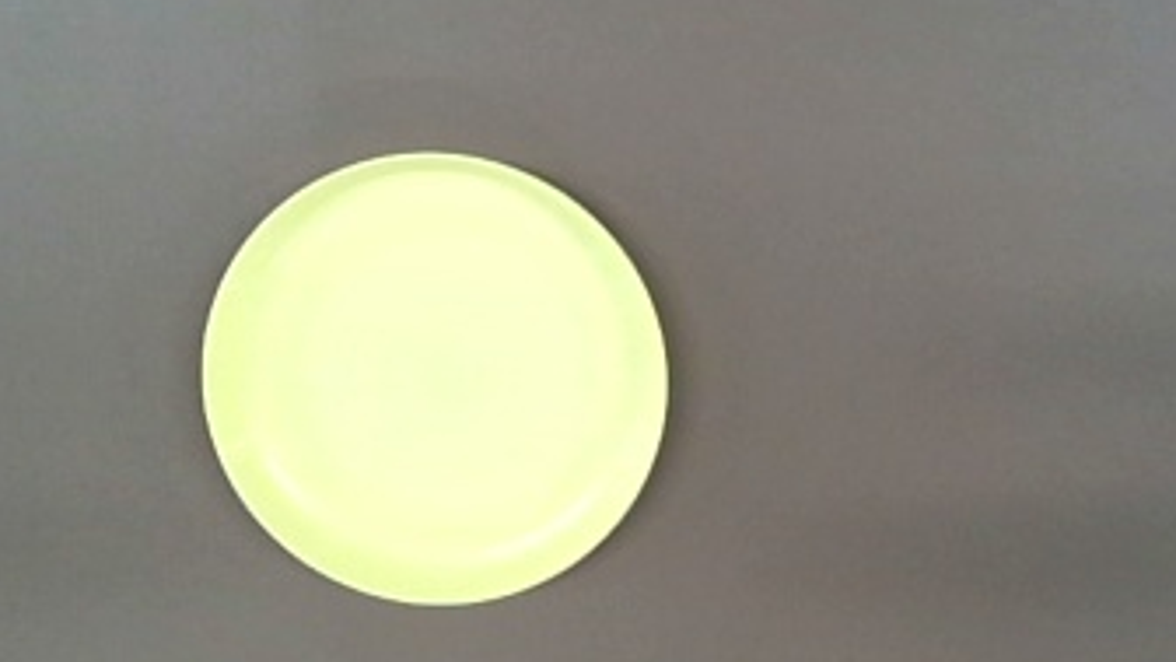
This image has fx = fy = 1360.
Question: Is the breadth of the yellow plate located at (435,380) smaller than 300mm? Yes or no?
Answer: Yes.

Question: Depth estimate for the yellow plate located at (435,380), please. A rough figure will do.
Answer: Approx. 55cm.

